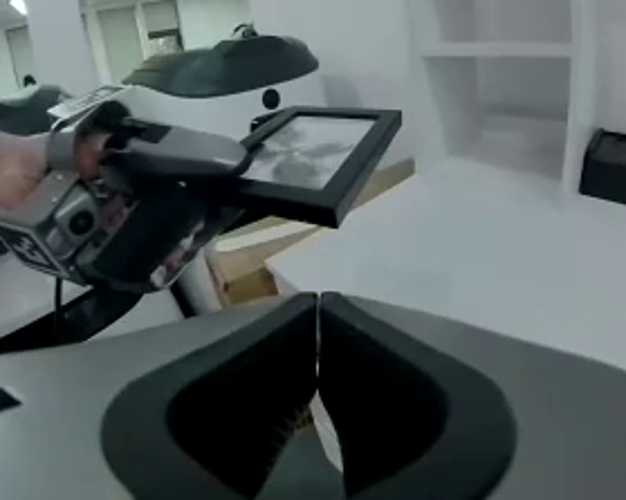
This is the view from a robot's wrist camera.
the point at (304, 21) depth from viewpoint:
1063 millimetres
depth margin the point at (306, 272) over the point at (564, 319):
148 millimetres
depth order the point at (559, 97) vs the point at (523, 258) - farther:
The point at (559, 97)
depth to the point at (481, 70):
647 millimetres
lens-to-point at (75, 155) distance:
199 millimetres
